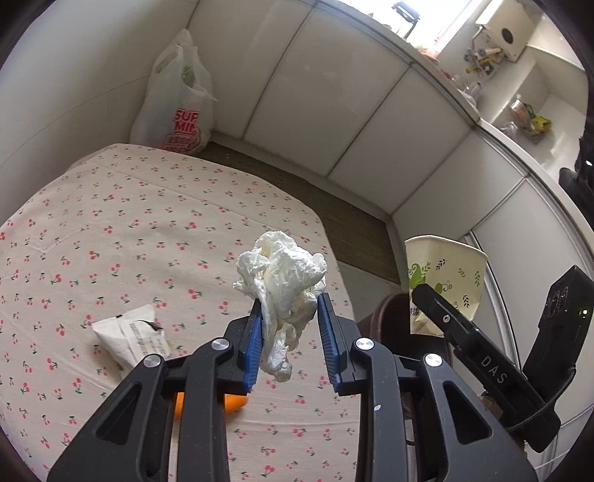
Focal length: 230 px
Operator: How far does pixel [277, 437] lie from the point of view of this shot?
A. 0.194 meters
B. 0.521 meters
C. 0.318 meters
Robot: A
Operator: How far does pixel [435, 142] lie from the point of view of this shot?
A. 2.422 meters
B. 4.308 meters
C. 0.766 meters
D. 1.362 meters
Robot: C
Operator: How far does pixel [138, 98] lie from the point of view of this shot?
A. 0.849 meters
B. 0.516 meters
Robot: B
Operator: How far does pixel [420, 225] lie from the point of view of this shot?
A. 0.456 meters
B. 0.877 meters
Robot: B
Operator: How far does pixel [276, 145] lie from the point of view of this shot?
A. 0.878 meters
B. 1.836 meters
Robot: A
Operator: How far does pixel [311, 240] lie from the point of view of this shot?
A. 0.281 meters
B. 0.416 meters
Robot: B
